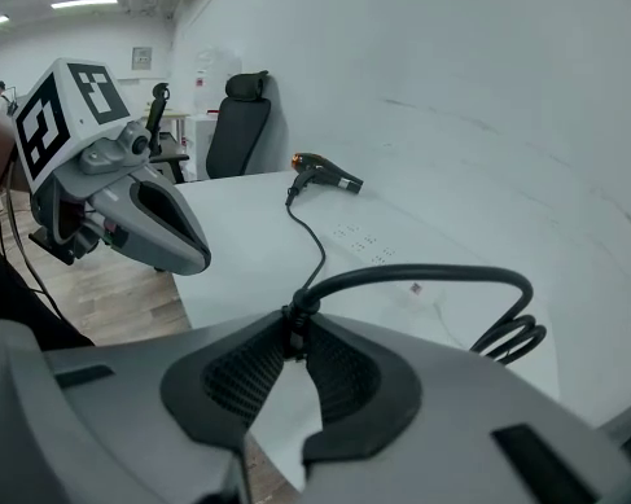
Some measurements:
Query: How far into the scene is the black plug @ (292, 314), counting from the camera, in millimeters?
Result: About 112 millimeters.
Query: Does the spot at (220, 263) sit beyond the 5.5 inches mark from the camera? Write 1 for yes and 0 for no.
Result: 1
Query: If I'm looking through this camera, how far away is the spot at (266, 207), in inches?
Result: About 17.0 inches.
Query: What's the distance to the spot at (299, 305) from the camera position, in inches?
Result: About 4.1 inches.
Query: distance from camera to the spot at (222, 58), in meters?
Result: About 0.820 meters.
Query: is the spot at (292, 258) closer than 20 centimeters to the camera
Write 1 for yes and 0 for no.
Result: 0
